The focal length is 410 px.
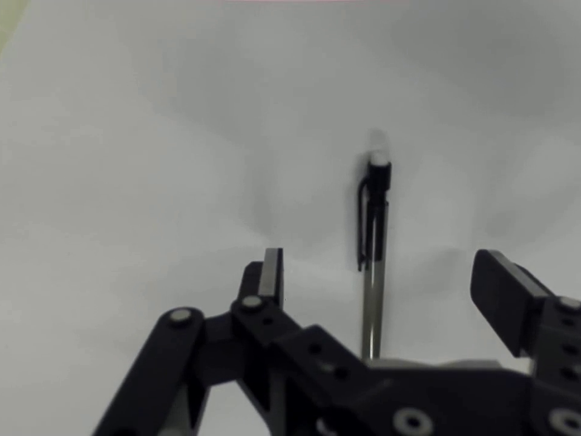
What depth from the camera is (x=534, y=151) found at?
148 mm

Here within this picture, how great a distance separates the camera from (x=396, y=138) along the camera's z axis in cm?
14.8

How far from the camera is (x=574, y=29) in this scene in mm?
130

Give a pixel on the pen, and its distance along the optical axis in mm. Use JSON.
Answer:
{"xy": [377, 254], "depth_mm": 163}

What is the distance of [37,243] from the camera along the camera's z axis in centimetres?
17.2

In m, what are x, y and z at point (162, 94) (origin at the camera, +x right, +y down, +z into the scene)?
(-0.044, -0.043, 0.144)

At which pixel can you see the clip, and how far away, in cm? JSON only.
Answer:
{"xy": [361, 230], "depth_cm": 16.2}

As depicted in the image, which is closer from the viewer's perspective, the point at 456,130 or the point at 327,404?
the point at 327,404

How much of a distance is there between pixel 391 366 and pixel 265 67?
0.10 metres

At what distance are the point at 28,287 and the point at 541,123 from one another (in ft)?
0.70

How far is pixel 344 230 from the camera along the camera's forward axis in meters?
0.16

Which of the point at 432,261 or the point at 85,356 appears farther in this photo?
the point at 85,356

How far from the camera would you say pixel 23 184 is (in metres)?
0.16

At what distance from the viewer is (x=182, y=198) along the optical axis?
161 mm

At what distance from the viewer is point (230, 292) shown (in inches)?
7.01

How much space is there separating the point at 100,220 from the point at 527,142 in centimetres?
16.4

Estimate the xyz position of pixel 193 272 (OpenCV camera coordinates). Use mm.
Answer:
(-40, 23, 175)

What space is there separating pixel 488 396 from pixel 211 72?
0.12 metres

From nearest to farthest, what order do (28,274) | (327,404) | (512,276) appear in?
(327,404)
(512,276)
(28,274)
